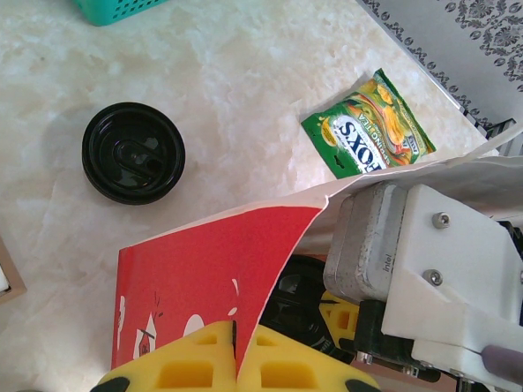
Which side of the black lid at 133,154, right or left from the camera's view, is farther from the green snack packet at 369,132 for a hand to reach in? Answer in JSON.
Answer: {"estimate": "left"}
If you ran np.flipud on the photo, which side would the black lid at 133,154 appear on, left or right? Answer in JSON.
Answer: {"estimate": "left"}
